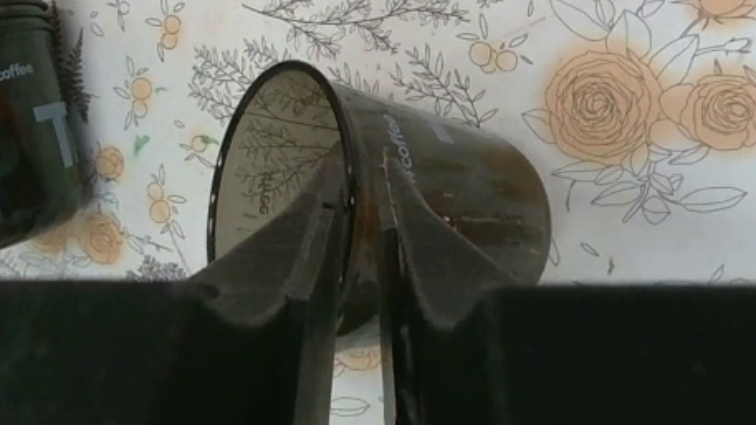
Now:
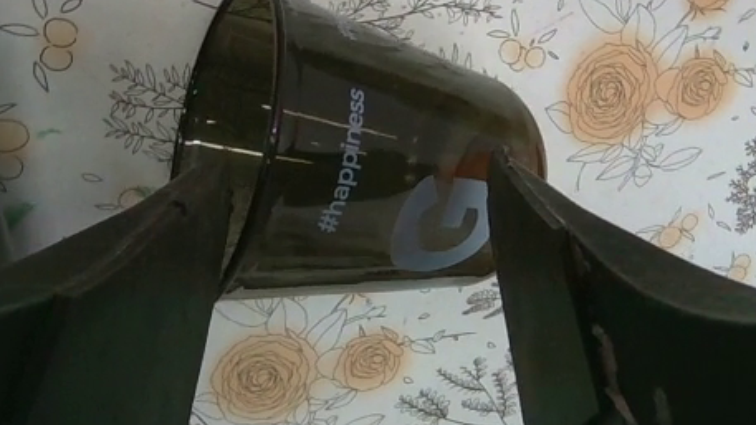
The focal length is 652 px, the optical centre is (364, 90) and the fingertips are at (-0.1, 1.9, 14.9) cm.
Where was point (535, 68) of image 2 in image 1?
[507, 71]
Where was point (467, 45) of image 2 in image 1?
[438, 45]
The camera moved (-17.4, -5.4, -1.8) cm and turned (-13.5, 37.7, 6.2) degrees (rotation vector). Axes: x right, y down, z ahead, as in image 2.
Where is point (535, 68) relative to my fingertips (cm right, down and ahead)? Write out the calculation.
Match in image 1: (507, 71)
Lens distortion: small
Without the rotation = (507, 71) rotated by (13.5, -37.7, -6.2) degrees = (37, -92)
Parallax in x = 37 − 535 = -498 px
Pixels from centre = 37 − 364 = -327 px
Depth = (focal length × move right − pixels from centre × move ahead) ÷ parallax = (652 × (-17.4) − (-327) × (-1.8)) ÷ (-498) = (-11344.8 − 588.6) ÷ (-498) = -11933.4 ÷ (-498) = 24.0 cm
Right of the camera = (x − centre x) × depth ÷ focal length = (535 − 364) × 24.0 ÷ 652 = 6.3 cm
Down from the camera = (y − centre y) × depth ÷ focal length = (68 − 90) × 24.0 ÷ 652 = -0.8 cm
From the fingertips = (right, down, depth) − fingertips = (6.3, -0.8, 24.0) − (-0.1, 1.9, 14.9) = (6.4, -2.7, 9.1) cm
Between the fingers? no
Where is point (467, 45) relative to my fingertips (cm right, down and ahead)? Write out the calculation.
Match in image 1: (438, 45)
Lens distortion: small
Without the rotation = (438, 45) rotated by (13.5, -37.7, -6.2) degrees = (-59, -125)
Parallax in x = -59 − 467 = -526 px
Pixels from centre = -59 − 364 = -423 px
Depth = (focal length × move right − pixels from centre × move ahead) ÷ parallax = (652 × (-17.4) − (-423) × (-1.8)) ÷ (-526) = (-11344.8 − 761.4) ÷ (-526) = -12106.2 ÷ (-526) = 23.0 cm
Right of the camera = (x − centre x) × depth ÷ focal length = (467 − 364) × 23.0 ÷ 652 = 3.6 cm
Down from the camera = (y − centre y) × depth ÷ focal length = (45 − 90) × 23.0 ÷ 652 = -1.6 cm
From the fingertips = (right, down, depth) − fingertips = (3.6, -1.6, 23.0) − (-0.1, 1.9, 14.9) = (3.7, -3.5, 8.1) cm
Between the fingers? no
